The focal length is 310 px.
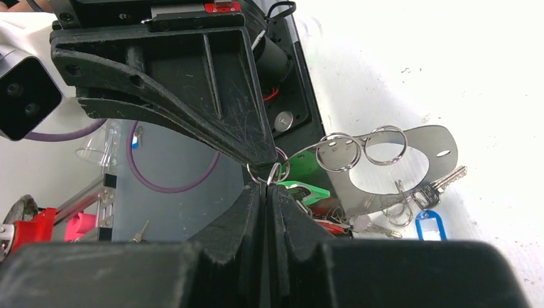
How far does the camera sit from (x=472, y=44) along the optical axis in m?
0.294

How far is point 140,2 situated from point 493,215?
0.293m

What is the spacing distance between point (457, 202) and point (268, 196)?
21.3 cm

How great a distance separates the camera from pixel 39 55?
17.2 cm

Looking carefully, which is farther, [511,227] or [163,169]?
[163,169]

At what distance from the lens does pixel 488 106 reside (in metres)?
0.271

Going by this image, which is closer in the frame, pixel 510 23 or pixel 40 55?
pixel 40 55

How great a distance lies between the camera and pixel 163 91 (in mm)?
157

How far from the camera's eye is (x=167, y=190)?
0.546 metres

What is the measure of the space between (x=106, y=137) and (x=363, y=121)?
0.630 meters

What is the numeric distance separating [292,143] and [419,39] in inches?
7.27

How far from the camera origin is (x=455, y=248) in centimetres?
3.3

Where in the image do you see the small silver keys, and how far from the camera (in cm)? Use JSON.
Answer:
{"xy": [445, 180], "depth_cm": 27.5}

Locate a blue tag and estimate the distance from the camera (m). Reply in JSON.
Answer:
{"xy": [427, 224], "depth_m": 0.273}

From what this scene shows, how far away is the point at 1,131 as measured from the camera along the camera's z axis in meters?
0.173

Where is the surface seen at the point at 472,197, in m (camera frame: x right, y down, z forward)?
(0.171, 0.037, 0.260)

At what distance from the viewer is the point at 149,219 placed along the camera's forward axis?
56.0 centimetres

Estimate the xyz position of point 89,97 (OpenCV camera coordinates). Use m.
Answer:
(-0.104, -0.032, 0.174)
